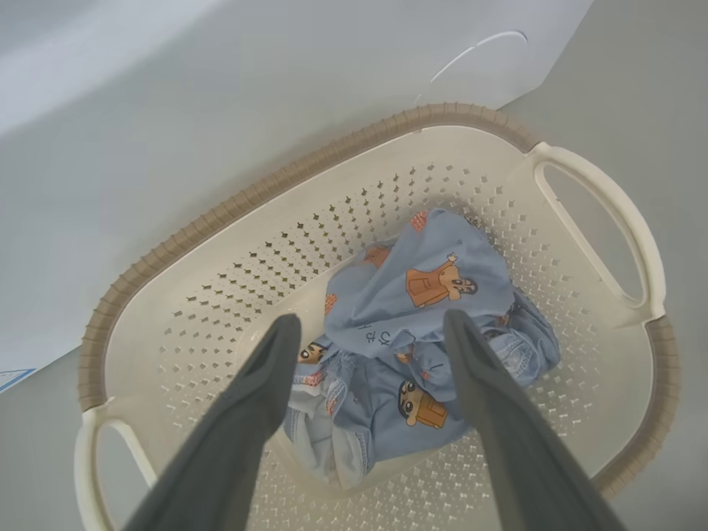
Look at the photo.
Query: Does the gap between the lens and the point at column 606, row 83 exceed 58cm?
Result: No
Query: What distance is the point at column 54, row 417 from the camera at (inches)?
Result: I'd estimate 12.9in.
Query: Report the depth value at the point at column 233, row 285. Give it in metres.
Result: Approximately 0.259m.
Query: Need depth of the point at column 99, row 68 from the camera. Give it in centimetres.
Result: I'd say 11.9cm.
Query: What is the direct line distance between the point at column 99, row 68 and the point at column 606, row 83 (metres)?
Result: approx 0.427m
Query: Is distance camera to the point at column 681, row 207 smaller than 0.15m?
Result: No
